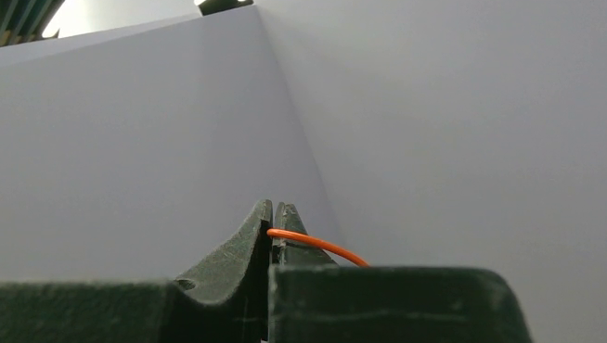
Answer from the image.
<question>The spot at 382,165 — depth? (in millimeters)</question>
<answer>837 mm</answer>
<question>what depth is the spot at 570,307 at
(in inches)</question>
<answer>26.2 in</answer>
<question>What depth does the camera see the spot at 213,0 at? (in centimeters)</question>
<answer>461.7 cm</answer>
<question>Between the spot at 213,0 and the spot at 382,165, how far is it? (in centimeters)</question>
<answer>443.9 cm</answer>
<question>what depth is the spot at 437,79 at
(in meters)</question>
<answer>0.668 m</answer>
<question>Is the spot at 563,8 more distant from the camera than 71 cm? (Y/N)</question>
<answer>N</answer>
